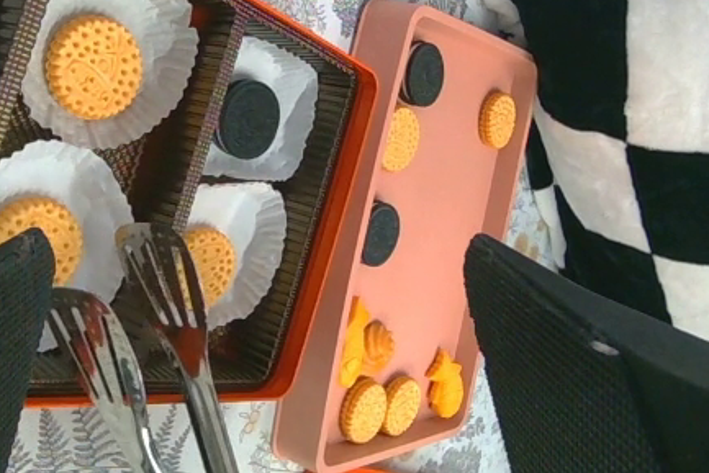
Which sideways direction is toward the black cookie for the gripper, left or right?
Left.

To come in line with the stationary gripper, must the orange box at pixel (326, 228) move to the left? Write 1 for yes and 0 for no.
1

